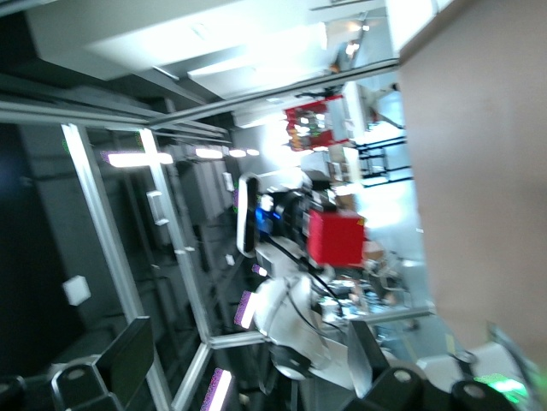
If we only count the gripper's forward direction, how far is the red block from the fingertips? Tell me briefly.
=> Approximately 6.3 inches.
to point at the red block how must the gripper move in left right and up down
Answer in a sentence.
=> You'd go 2.8 inches to the right and 0.6 inches up.
